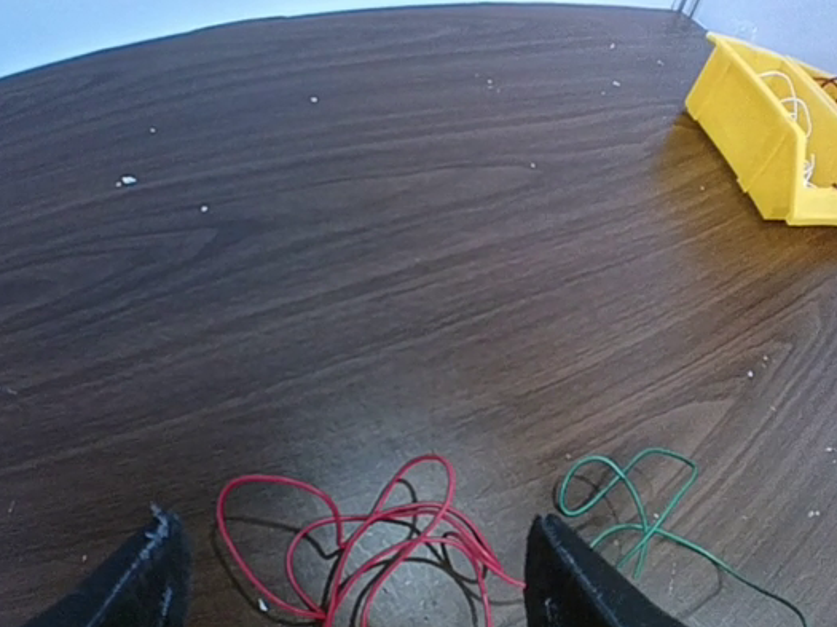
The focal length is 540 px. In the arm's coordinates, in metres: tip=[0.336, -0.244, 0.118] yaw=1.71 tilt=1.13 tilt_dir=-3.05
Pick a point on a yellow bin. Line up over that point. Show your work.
Yellow bin: pixel (761, 104)
Spot straight below the gripper: (326, 596)
Error right in the image ≈ 0.312 m
Error up in the image ≈ 0.281 m
Image right, in the arm's axes = (cos(yaw), sin(yaw)) = (cos(1.71), sin(1.71)) = (-0.139, 0.990)
Image up, in the arm's axes = (-sin(yaw), cos(yaw)) = (-0.990, -0.139)
Move = error right × image right + error up × image up = 0.312 × (-0.139, 0.990) + 0.281 × (-0.990, -0.139) = (-0.322, 0.270) m
Goal = tip + move = (0.336, -0.244) + (-0.322, 0.270) = (0.014, 0.026) m
Length of the move = √((-0.322)² + 0.270²) = 0.420 m
Already lined up (within 0.02 m)? 0.420 ≥ 0.02, so no
